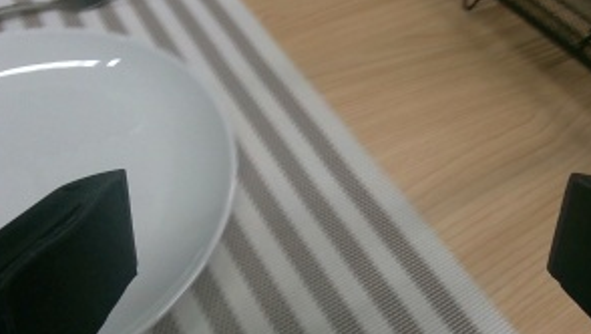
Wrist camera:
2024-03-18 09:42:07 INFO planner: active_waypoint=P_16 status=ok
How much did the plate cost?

I can't tell the plate's price from a photo.

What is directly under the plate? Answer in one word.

Placemat

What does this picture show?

A pale round plate sits on a striped placemat on a wooden surface, with two dark gripper fingers at the edges and parts of other objects near the top.

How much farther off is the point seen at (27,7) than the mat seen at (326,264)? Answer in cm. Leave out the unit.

8.8

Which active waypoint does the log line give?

The active waypoint is P_16.

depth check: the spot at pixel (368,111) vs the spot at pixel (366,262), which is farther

spot at pixel (368,111)

